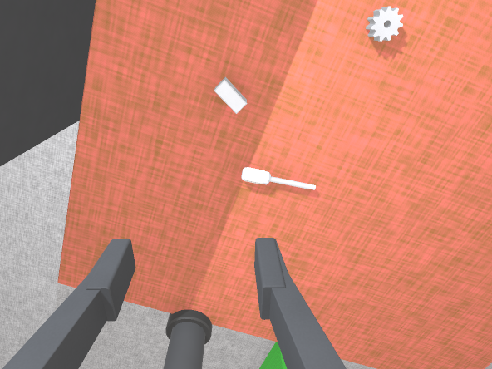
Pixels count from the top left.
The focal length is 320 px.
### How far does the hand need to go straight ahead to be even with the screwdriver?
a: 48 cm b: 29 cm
b

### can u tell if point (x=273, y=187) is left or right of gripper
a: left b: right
b

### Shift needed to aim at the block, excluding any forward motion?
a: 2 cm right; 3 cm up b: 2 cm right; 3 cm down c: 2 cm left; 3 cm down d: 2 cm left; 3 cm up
a

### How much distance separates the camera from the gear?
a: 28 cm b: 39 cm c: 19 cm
b

